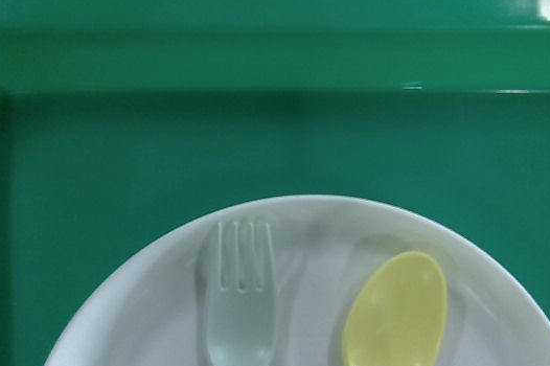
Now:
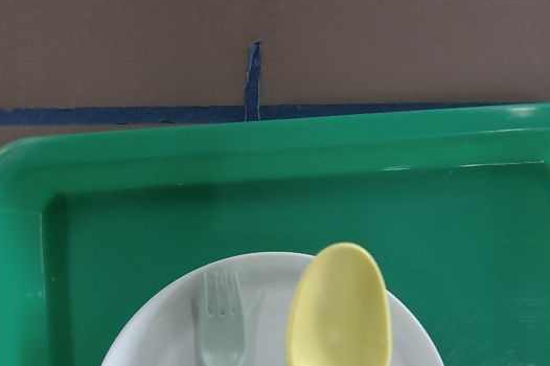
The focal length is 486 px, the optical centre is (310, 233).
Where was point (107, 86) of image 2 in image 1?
out of view
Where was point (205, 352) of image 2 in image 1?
[213, 346]
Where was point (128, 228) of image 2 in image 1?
[102, 151]
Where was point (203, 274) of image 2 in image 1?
[216, 226]
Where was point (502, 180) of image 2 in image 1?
out of view
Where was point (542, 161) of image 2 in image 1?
out of view
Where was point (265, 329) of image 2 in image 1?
[303, 315]
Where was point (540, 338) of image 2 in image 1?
out of view
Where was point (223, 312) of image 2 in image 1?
[242, 285]
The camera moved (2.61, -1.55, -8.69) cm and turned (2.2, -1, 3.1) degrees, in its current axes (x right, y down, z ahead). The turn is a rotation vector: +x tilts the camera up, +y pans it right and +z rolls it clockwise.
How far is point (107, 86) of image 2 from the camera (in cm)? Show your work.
Match in image 1: out of view, so can't triangulate
Depth by eye ~ 26.9 cm
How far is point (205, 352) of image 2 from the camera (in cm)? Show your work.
Match in image 1: (213, 346)
Lens distortion: small
With the camera's turn undone = (213, 346) rotated by (-2.2, 1, -3.1) degrees = (228, 370)
Parallax in x = 228 - 205 = 23 px
Pixels from centre = 228 - 310 = -82 px
Depth = (focal length * move right - pixels from centre * move ahead) / parallax = (486 * 2.61 - (-82) * (-8.69)) / 23 = (1268.46 - 712.58) / 23 = 555.88 / 23 = 24.2 cm
